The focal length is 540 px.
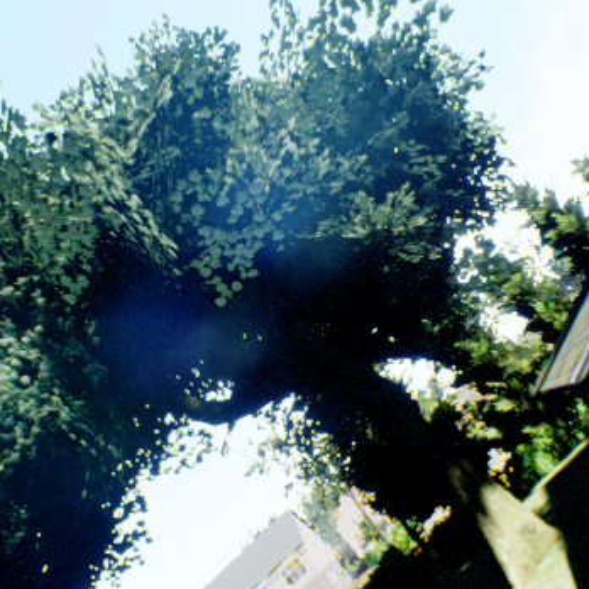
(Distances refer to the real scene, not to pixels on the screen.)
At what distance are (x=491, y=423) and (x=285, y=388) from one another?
2141cm

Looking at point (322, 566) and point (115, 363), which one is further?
point (322, 566)

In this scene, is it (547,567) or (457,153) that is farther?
(457,153)

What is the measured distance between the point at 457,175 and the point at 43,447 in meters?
16.5

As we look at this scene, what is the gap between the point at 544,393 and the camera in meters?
34.0

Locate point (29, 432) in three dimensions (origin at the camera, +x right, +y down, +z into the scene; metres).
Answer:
(-8.01, 4.12, 15.67)

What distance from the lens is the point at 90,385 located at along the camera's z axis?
1702 cm

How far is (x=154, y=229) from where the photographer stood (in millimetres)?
10534

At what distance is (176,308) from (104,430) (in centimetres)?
480

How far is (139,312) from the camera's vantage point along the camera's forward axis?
15.4m

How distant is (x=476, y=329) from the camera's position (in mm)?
37835

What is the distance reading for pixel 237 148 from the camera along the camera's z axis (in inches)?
644

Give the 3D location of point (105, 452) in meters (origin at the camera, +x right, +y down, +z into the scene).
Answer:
(-5.77, 4.76, 16.00)

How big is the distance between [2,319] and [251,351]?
9.05 meters

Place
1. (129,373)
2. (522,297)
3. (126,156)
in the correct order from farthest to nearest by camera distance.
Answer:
(522,297)
(129,373)
(126,156)

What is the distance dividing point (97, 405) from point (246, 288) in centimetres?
665

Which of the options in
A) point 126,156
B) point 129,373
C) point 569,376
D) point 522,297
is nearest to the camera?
point 569,376

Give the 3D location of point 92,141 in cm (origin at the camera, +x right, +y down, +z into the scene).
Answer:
(-519, -392, 1325)

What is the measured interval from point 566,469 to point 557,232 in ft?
51.8

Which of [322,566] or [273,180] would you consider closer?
[273,180]

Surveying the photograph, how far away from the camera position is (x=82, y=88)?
1383 cm

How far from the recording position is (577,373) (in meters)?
10.1

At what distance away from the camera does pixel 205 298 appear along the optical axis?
1473 cm
